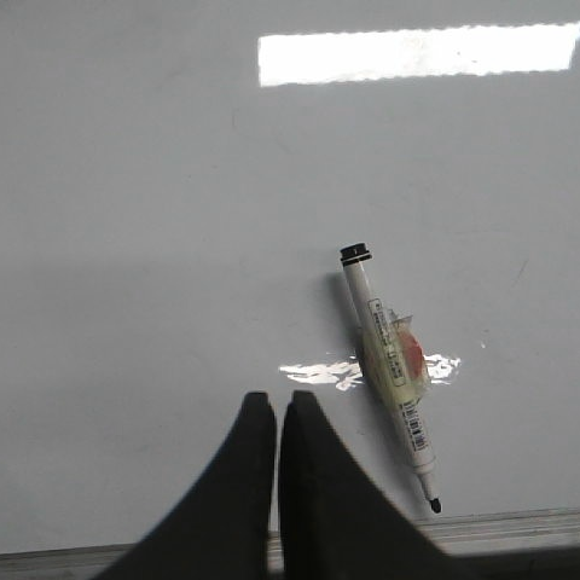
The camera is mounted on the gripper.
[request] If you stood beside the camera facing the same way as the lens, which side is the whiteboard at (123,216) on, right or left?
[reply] left
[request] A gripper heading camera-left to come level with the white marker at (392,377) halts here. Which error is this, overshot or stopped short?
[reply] overshot
